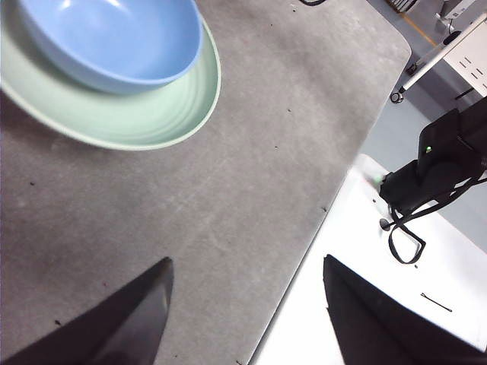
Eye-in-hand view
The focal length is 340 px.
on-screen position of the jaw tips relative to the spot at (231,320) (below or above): Above.
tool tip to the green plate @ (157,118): 27.9 cm.
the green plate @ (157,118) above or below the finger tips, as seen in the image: Above.
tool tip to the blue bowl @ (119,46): 30.9 cm.
